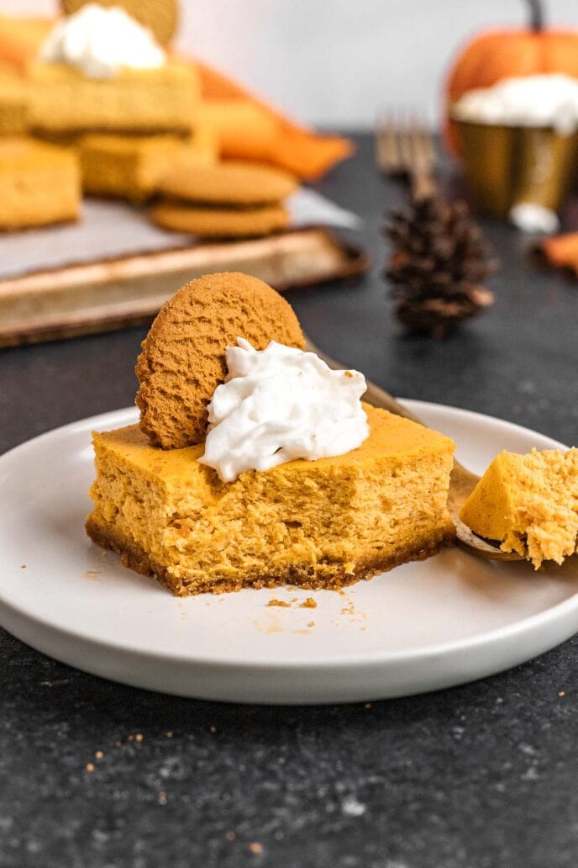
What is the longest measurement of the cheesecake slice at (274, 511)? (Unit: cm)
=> 7.8
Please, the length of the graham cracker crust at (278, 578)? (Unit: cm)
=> 7.8
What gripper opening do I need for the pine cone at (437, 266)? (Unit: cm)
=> 4.7
